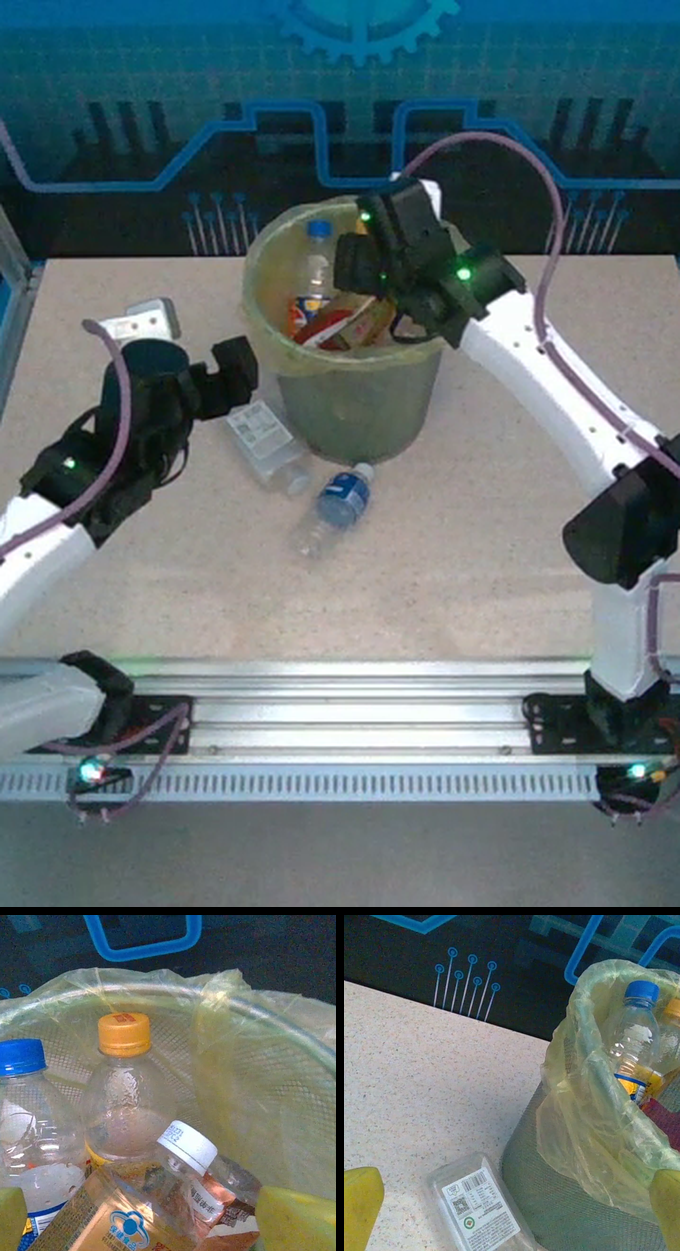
Q: Forward gap along the gripper's pointing direction between gripper tips and the tan-labelled bottle at 113,1227? (in centimeters)
A: 1.6 cm
Q: Which direction, up or down in its own view, must the hand go to point right at the tan-labelled bottle at 113,1227?
A: down
Q: The gripper must shift which way to line up with the blue-capped bottle at 21,1129, left or right?
A: left
Q: how far ahead of the gripper tips is the white-capped bottle at 193,1169 along its axis
(in centimeters)
A: 4.7 cm
